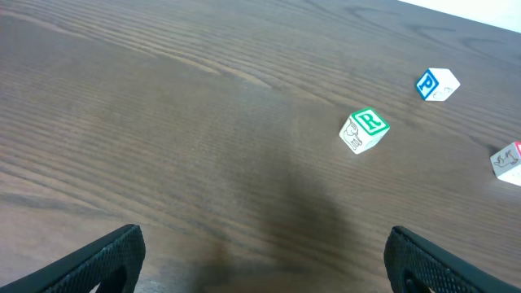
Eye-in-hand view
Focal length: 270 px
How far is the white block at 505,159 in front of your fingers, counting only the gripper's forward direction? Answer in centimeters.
approximately 16.7 centimeters

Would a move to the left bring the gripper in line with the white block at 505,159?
nope

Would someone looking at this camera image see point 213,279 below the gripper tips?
yep

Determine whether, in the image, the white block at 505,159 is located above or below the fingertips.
above

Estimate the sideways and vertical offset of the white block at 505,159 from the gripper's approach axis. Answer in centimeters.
right by 25.2 centimeters, down by 5.9 centimeters

